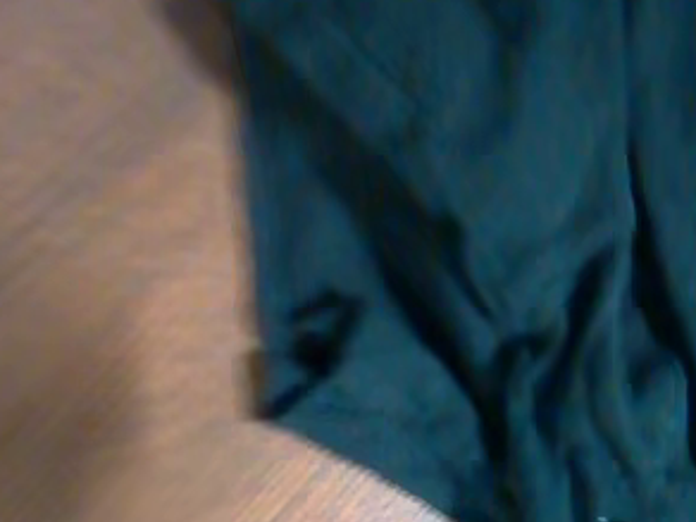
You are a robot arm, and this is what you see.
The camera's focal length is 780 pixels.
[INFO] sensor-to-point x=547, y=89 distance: 0.187 m
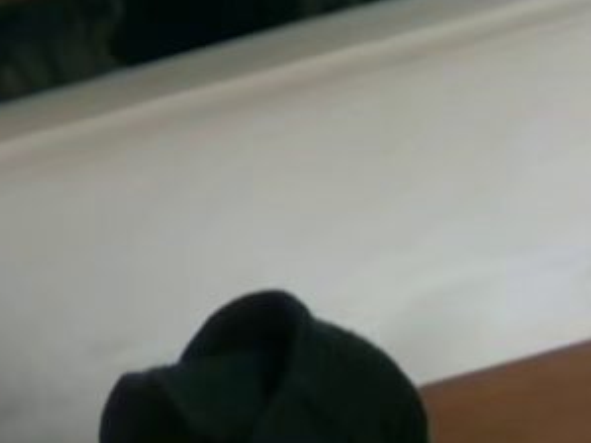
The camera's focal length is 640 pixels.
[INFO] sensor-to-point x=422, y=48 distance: 0.456 m
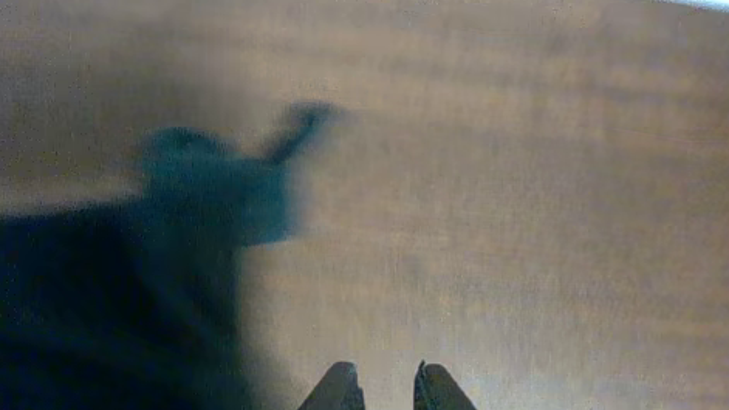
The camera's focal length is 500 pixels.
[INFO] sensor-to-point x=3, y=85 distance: 0.345 m
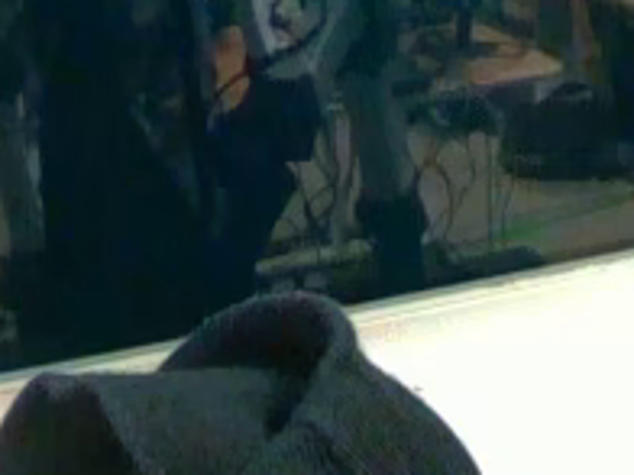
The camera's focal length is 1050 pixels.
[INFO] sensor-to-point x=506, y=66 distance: 0.539 m
